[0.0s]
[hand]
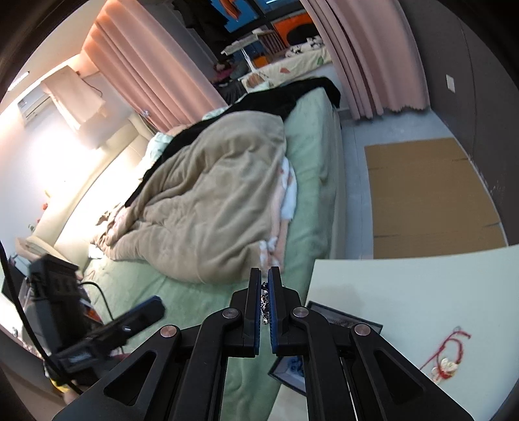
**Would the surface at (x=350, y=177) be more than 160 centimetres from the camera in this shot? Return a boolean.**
false

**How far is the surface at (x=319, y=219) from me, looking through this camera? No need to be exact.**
44 centimetres

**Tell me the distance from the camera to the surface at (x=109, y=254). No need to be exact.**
95 centimetres

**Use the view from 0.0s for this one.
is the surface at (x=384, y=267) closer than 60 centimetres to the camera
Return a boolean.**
true

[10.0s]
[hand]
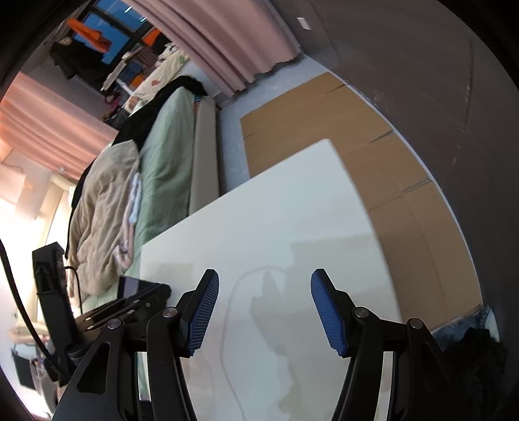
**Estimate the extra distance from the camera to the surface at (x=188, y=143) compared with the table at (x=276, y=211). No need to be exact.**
56 centimetres

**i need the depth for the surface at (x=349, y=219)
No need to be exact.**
18 centimetres

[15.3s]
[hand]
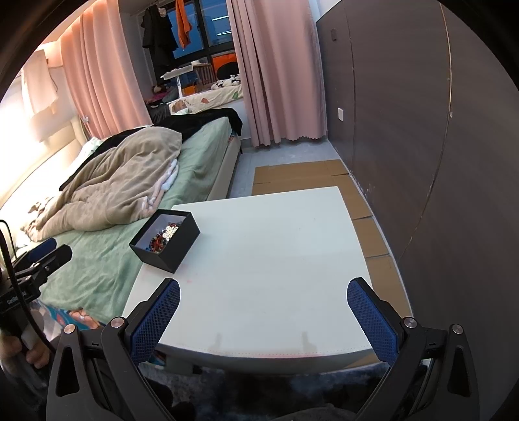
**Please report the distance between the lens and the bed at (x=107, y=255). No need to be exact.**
42 centimetres

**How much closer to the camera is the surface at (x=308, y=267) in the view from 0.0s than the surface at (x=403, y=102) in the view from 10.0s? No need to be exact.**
7 centimetres

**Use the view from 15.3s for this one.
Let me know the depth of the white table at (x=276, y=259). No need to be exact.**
34 centimetres

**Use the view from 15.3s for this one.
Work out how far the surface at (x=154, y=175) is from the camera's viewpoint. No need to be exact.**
64 centimetres

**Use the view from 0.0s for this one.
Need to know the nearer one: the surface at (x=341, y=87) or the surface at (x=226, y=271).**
the surface at (x=226, y=271)

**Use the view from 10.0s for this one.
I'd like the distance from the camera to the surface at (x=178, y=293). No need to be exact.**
29 centimetres

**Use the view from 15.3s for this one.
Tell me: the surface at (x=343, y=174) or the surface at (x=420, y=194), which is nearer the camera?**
the surface at (x=420, y=194)

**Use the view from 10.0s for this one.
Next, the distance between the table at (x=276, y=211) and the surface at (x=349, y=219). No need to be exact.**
9 centimetres

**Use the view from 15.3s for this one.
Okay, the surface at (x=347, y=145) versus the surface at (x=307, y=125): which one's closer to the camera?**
the surface at (x=347, y=145)

